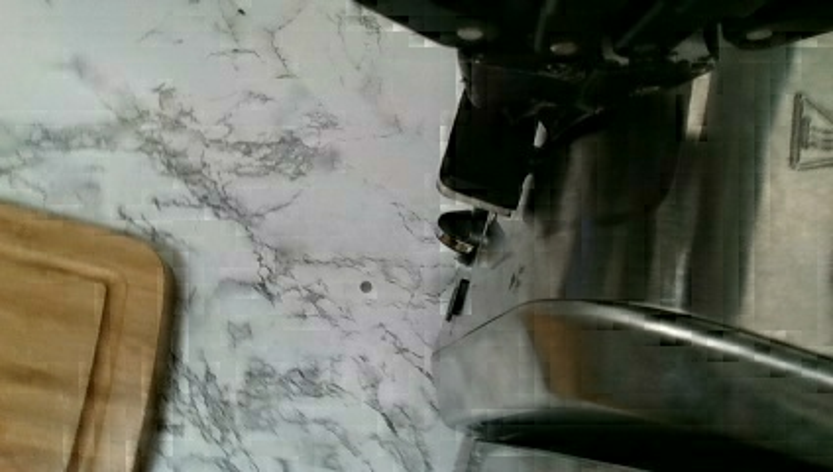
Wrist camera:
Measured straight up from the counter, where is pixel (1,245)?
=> Around 0.7 inches
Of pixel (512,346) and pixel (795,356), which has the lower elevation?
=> Pixel (512,346)
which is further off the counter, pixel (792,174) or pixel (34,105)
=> Pixel (792,174)
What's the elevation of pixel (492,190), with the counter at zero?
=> Around 5.8 inches
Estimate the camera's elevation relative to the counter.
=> Around 11.9 inches
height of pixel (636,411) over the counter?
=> Around 6.7 inches
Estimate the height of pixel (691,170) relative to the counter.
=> Around 7.2 inches
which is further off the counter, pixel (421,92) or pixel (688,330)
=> Pixel (688,330)
